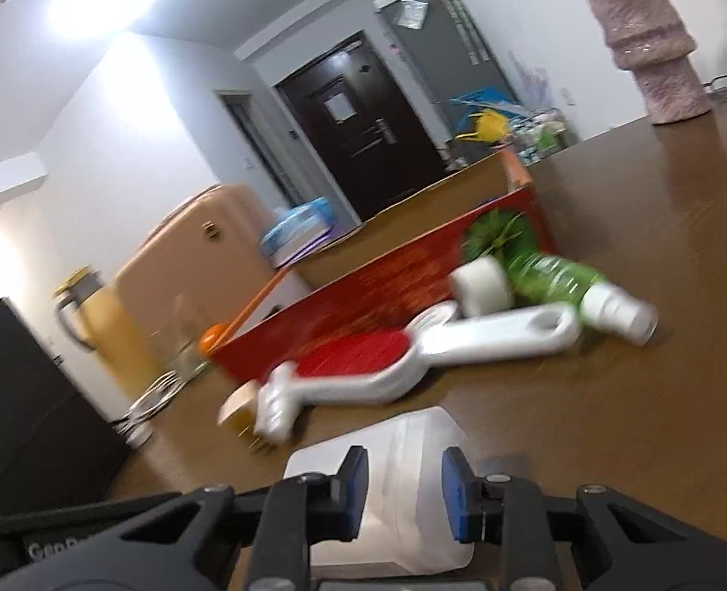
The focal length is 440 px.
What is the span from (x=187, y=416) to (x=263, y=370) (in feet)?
0.725

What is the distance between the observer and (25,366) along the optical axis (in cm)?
50.8

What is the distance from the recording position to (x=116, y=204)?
3026mm

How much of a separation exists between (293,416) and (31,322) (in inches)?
188.55

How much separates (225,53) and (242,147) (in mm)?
1500

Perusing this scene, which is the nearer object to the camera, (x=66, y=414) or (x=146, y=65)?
(x=66, y=414)

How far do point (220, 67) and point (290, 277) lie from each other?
4070 mm

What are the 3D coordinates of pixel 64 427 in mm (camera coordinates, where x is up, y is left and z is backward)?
(-170, 439, -514)

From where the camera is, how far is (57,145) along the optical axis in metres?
2.905

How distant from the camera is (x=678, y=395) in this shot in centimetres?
15.4

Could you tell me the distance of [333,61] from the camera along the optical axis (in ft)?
14.635

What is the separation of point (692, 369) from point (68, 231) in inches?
161.58

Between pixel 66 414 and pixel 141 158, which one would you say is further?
pixel 141 158

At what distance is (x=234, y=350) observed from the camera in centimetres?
41.3

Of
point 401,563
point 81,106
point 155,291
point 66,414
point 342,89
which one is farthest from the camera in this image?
point 342,89

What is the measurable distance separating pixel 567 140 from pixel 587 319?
80.90 inches

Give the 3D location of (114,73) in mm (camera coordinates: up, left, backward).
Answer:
(1712, 1875, -2633)

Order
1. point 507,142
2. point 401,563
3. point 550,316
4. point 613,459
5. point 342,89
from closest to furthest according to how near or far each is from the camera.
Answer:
1. point 401,563
2. point 613,459
3. point 550,316
4. point 507,142
5. point 342,89

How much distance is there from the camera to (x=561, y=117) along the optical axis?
1862 millimetres

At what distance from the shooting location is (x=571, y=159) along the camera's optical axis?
1.911 ft

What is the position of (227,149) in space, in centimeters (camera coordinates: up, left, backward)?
(113.6, 105.3, -318.0)

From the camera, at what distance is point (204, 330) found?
0.739 meters

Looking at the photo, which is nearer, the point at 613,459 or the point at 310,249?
the point at 613,459
